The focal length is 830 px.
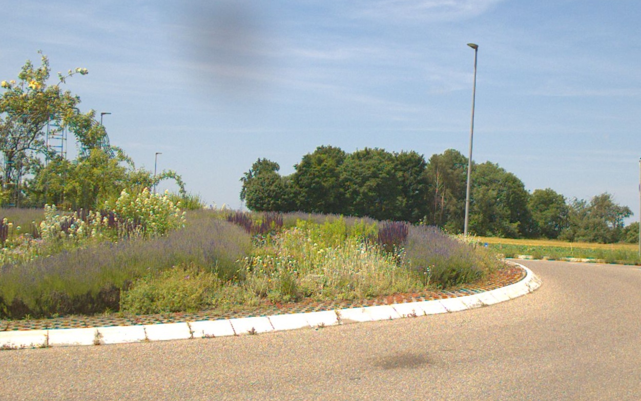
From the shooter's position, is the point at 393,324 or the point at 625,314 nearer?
the point at 393,324

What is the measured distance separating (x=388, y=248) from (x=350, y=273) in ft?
9.47

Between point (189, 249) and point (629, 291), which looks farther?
point (629, 291)

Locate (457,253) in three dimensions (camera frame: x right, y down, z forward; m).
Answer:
(2.42, 0.89, 14.52)

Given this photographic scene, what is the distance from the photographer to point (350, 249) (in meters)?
14.5

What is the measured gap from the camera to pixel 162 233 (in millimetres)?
14061

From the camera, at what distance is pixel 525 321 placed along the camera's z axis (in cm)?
1125

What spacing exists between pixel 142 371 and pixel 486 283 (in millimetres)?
8032

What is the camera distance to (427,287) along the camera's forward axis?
13.4 metres

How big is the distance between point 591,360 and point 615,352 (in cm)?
71

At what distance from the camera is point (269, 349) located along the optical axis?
8.88 meters

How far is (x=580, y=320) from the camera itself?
37.0 ft

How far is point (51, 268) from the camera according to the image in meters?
10.5

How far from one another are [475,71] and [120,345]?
26.8 meters

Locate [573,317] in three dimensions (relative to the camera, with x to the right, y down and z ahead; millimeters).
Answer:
(3622, 1594, 11621)

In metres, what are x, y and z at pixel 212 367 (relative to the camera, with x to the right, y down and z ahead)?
(-1.02, 1.51, 7.89)

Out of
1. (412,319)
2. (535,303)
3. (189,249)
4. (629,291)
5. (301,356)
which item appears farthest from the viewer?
(629,291)

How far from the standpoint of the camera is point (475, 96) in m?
33.7

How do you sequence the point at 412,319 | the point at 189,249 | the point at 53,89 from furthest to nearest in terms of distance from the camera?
the point at 53,89, the point at 189,249, the point at 412,319

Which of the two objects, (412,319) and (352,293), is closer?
(412,319)

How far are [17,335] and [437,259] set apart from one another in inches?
274

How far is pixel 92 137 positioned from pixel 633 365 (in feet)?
45.0

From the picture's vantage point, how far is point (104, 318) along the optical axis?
9.96 m
